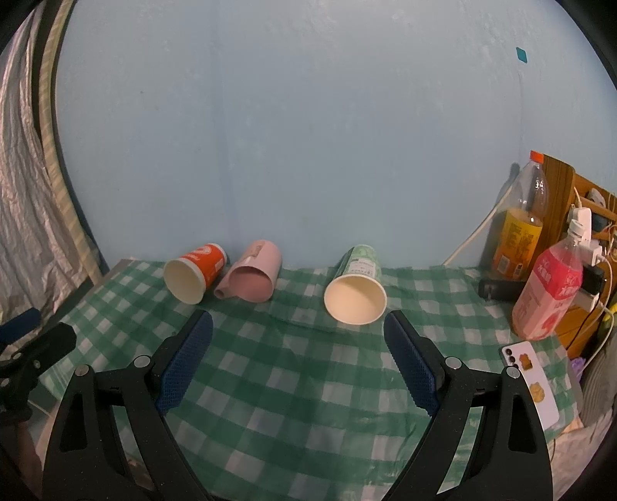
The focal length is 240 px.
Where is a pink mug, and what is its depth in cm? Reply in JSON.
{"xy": [251, 277], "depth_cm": 40.2}
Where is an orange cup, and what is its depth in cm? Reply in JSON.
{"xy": [189, 275], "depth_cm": 35.4}
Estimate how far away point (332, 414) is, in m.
0.214
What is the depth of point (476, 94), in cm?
25.0
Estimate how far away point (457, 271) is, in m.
0.396
